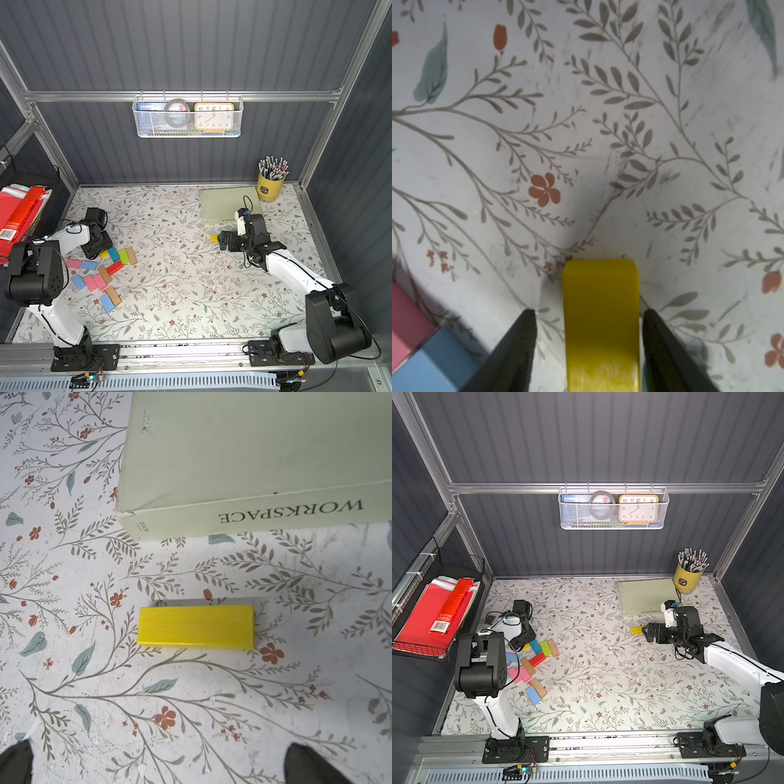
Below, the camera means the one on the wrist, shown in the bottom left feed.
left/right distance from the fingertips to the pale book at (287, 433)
Probably 8.8 centimetres right.

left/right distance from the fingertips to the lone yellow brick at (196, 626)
Probably 2.5 centimetres right.

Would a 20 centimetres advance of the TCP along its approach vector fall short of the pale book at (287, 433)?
no

